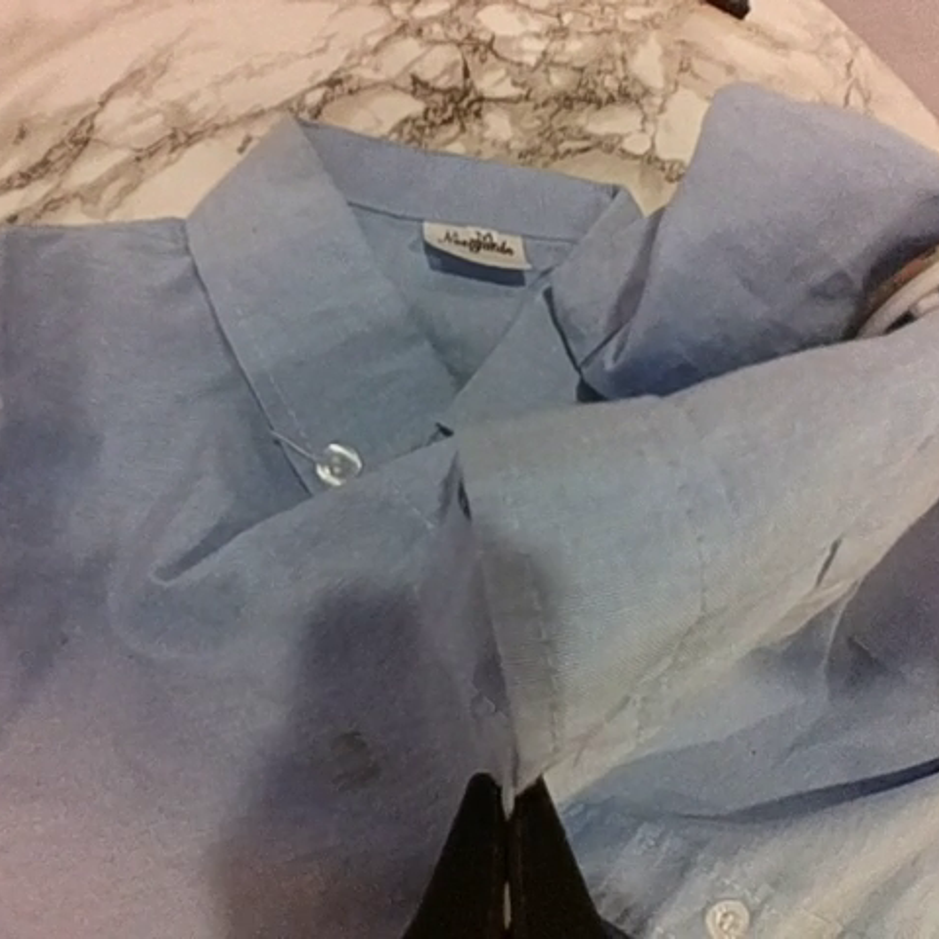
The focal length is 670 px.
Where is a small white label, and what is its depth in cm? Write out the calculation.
Pixel: (482, 245)
Endpoints: (423, 234), (525, 255)
Apparent span = √((525 − 423)² + (255 − 234)²) = 104 px
Real span ≈ 3.3 cm
Depth = focal length × real span / apparent span = 670 × 3.3 / 104 = 21.3 cm
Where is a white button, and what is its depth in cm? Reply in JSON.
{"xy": [730, 914], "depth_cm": 12.9}
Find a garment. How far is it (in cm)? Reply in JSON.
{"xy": [204, 685], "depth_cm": 12.8}
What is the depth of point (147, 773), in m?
0.117
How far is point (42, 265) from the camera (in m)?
0.147
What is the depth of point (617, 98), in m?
0.254
